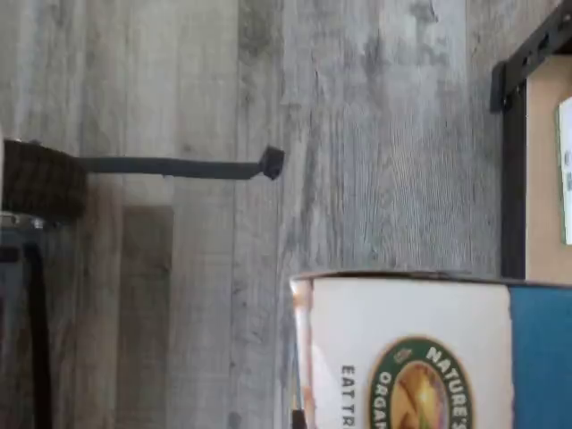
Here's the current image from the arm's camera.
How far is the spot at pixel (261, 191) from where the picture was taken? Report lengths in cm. The distance from the camera to the spot at pixel (261, 191) is 57.7cm.
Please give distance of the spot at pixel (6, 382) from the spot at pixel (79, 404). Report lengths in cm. A straight line from the spot at pixel (6, 382) to the spot at pixel (79, 404) would be 8.3cm long.
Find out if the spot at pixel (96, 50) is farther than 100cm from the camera nope
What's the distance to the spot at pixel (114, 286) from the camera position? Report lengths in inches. Measured from the camera, the spot at pixel (114, 286) is 22.8in away.
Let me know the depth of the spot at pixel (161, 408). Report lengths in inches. Seen from the camera, the spot at pixel (161, 408) lies at a depth of 22.2in.
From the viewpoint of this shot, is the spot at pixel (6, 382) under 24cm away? nope
